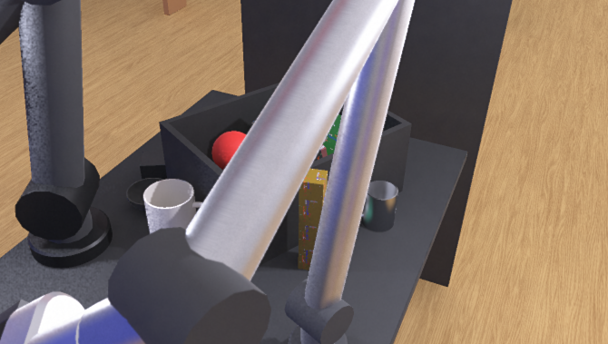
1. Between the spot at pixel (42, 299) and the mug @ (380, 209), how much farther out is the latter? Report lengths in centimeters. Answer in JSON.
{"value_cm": 68.8}
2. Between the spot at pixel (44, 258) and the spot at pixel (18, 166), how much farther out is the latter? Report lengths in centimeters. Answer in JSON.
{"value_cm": 139.3}
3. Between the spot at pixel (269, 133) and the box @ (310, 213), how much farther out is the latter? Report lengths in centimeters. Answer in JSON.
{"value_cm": 57.8}
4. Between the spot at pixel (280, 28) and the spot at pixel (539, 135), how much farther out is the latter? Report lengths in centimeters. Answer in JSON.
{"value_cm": 104.6}
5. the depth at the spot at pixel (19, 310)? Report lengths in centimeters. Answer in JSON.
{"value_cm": 45.6}
